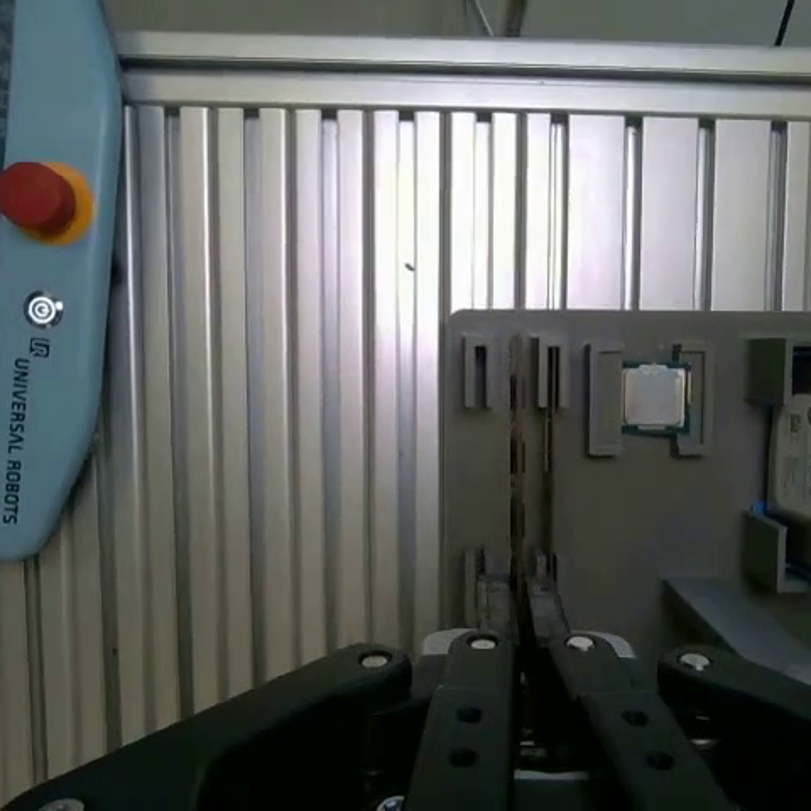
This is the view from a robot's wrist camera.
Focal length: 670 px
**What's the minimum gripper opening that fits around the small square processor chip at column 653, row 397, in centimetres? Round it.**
Just about 3 cm.

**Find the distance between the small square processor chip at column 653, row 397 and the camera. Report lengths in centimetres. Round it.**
The small square processor chip at column 653, row 397 sits about 34 cm away.

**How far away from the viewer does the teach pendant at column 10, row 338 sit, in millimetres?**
I'd say 312 mm.

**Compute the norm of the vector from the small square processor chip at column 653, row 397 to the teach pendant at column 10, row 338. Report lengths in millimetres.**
Best guess: 314 mm.

